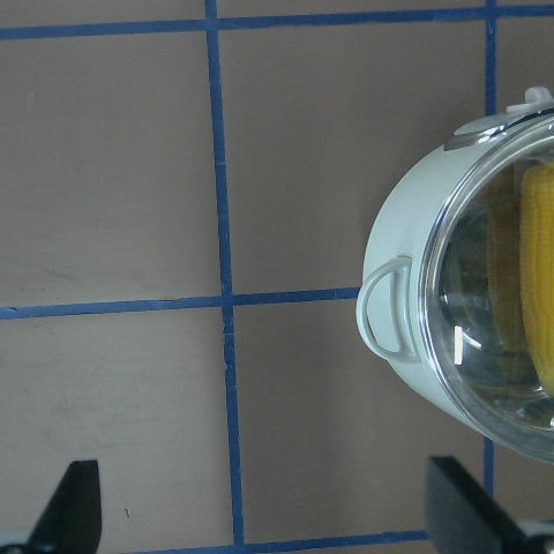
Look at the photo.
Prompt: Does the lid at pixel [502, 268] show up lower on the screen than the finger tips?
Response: no

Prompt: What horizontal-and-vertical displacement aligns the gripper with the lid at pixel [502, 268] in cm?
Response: 21.8 to the right, 3.7 up

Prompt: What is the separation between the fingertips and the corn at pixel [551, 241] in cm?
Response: 34.1

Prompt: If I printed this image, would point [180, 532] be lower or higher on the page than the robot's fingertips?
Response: lower

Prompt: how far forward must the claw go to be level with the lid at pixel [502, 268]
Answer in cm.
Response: 27.5

